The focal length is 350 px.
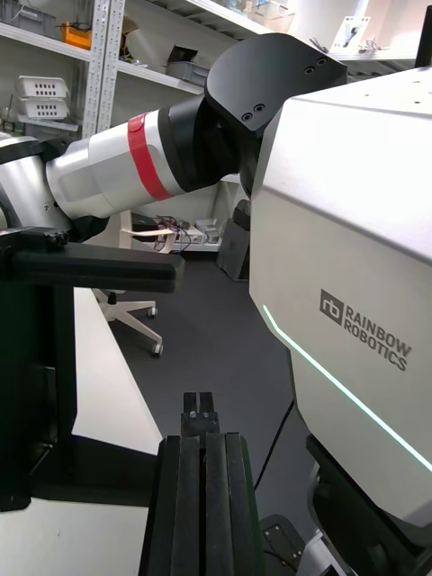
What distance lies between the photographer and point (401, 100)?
0.557 feet

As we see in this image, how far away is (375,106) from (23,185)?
31.2 centimetres

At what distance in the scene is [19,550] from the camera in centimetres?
40.6

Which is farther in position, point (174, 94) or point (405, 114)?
point (174, 94)

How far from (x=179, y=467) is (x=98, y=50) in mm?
2615

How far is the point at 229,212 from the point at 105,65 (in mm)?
1981

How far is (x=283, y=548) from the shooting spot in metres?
1.01

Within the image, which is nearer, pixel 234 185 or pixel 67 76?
pixel 67 76

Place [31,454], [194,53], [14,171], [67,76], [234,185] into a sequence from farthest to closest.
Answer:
[234,185], [194,53], [67,76], [14,171], [31,454]

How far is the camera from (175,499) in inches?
3.20

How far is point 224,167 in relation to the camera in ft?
1.15

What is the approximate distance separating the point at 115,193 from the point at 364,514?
0.40 metres

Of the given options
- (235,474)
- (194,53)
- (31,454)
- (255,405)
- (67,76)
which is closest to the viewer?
(235,474)

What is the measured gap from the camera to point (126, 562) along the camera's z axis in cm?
41.4

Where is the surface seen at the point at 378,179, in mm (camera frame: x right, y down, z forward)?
(75, -48, 158)

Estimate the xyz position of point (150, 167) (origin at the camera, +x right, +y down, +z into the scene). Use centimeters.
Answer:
(-6.0, -11.4, 33.8)

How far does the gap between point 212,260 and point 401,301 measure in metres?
3.85

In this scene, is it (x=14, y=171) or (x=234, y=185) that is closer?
(x=14, y=171)

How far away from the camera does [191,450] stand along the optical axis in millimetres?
97

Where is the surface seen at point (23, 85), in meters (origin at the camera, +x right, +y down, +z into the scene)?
(-1.099, -1.168, 2.029)

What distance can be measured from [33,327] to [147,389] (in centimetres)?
183.8

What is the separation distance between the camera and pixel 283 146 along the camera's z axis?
206 millimetres

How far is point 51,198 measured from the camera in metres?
0.36
